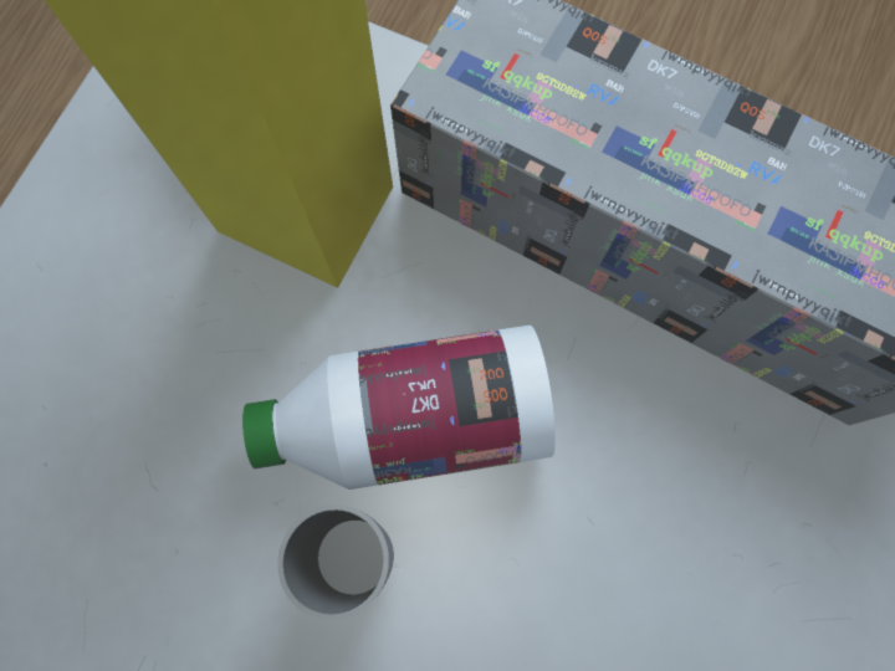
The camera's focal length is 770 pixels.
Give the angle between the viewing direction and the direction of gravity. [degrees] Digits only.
15

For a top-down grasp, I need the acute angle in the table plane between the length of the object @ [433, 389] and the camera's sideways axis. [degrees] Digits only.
9

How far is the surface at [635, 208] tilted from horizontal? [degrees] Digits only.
0

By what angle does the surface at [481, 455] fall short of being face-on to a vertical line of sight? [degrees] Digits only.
61

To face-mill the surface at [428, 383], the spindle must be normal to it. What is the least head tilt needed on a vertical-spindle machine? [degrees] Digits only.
10

